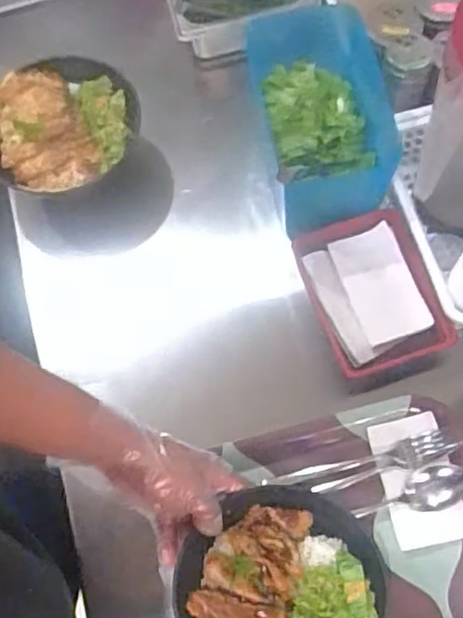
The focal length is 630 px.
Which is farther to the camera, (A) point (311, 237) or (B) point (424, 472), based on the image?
(A) point (311, 237)

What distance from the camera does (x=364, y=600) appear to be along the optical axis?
497 mm

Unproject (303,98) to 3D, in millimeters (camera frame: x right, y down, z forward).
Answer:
(80, -219, 764)

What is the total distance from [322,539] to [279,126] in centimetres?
46.7

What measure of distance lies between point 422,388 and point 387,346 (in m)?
0.062

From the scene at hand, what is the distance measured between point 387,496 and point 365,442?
0.058 meters

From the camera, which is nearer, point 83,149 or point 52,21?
point 83,149

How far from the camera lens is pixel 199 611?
500mm

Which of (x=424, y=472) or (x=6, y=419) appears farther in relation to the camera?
(x=424, y=472)

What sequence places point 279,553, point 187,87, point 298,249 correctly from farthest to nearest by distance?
point 187,87
point 298,249
point 279,553

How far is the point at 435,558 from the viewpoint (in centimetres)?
57.5

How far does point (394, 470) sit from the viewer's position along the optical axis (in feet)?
2.013

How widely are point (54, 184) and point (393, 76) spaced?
0.385 m

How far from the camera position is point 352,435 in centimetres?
63.1

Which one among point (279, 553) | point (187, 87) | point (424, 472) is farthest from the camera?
point (187, 87)

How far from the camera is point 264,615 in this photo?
0.502m

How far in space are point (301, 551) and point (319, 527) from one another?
0.029 m

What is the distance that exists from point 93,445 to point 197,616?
174mm

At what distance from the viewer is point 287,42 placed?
2.734 feet

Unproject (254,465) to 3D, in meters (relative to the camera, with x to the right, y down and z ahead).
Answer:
(0.024, 0.164, 0.624)

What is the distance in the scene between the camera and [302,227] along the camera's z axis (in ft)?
2.423

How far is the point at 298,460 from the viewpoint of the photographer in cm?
63.0

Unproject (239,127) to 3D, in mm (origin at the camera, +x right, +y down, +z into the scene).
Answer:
(9, -199, 802)
